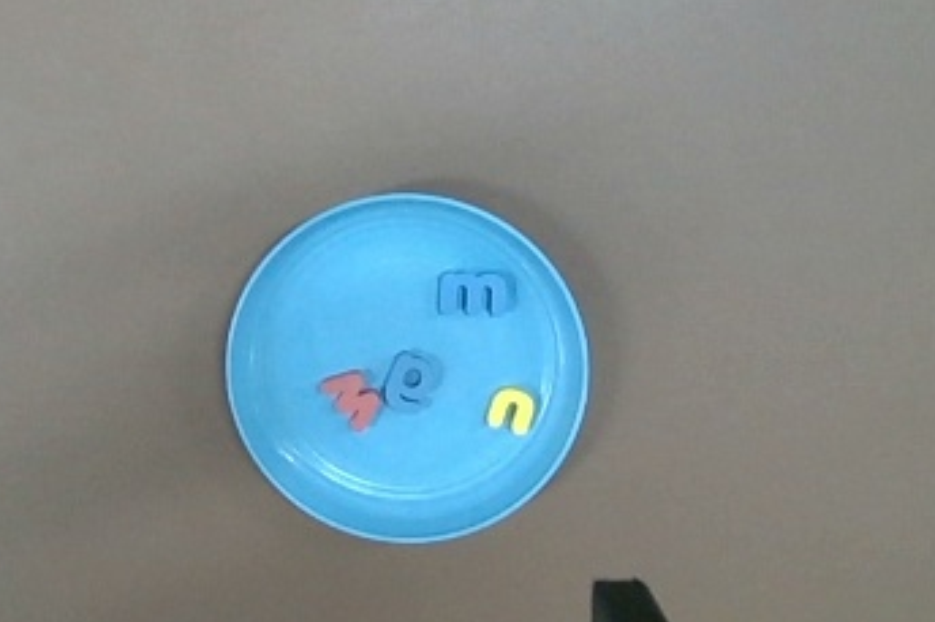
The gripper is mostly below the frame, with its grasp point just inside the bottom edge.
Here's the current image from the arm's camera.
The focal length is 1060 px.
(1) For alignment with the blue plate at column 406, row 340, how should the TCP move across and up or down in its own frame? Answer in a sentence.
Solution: In the tool frame, pointing the fingers straight at the blue plate at column 406, row 340 calls for a shift of 44 mm to the right and 60 mm down.
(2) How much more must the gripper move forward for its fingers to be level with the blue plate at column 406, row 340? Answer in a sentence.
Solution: Ignoring sideways offset, the blue plate at column 406, row 340 is ahead of the fingertips along the gripper's axis by 425 mm.
